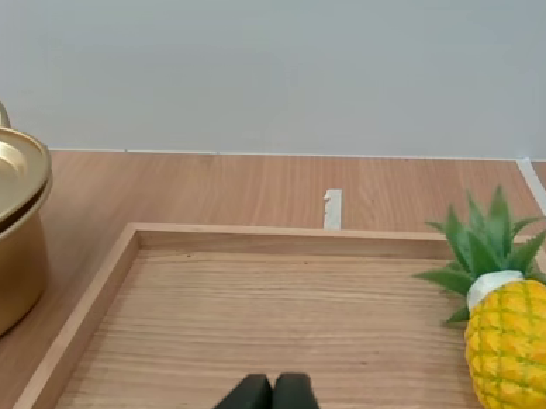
In terms of depth, which comes first from the camera: point (408, 390) or the pineapple located at (538, 357)? Return JSON.
Answer: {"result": "pineapple located at (538, 357)"}
Out of point (275, 127) and point (403, 357), which is closer in? Return JSON.
Answer: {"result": "point (403, 357)"}
What depth does the camera see point (66, 100) at? [m] Return JSON.
Answer: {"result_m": 0.486}
How distant is point (403, 357) from the pineapple located at (538, 357)? [m] Return JSON.
Answer: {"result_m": 0.083}
How much distance separates the camera from point (54, 90)? [m] Return JSON.
Answer: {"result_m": 0.482}
At what distance from the camera does point (62, 214) appear? [m] Return JSON.
Answer: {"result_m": 0.421}
